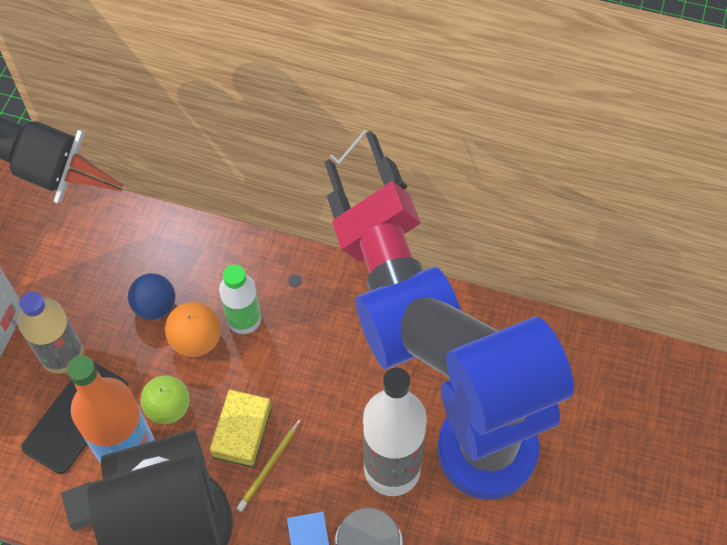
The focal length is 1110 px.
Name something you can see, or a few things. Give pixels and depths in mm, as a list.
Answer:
- pencil (266, 468): 1480 mm
- sponge (241, 428): 1481 mm

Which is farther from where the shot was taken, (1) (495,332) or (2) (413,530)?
(2) (413,530)

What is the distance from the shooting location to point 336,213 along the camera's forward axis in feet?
5.128

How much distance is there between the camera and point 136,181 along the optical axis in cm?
219.5

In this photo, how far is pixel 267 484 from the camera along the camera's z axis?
1477mm

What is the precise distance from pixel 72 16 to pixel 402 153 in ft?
1.893

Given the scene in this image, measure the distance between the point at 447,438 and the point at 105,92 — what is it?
915 mm

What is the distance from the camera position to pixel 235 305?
1506mm

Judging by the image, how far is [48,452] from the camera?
1.492 m

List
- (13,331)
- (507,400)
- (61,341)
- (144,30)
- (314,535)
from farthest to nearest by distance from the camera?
(144,30)
(13,331)
(61,341)
(314,535)
(507,400)

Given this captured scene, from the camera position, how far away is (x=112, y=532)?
109.3 centimetres

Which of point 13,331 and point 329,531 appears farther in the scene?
point 13,331

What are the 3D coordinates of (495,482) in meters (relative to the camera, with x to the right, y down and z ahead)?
(0.172, 0.274, 1.440)

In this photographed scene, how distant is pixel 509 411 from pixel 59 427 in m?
0.647

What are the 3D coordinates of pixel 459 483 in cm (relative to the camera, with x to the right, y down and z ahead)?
(12.5, 27.6, 144.8)

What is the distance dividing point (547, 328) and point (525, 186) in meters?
0.602

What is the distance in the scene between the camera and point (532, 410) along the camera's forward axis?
1.237 meters

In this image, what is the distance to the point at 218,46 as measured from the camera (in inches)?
68.23
